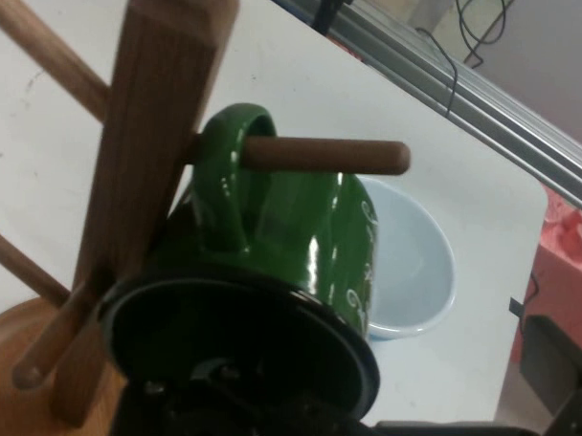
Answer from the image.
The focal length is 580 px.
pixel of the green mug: (296, 238)
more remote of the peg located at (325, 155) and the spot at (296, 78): spot at (296, 78)
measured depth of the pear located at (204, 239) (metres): No pear in view.
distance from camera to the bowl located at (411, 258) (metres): 0.504
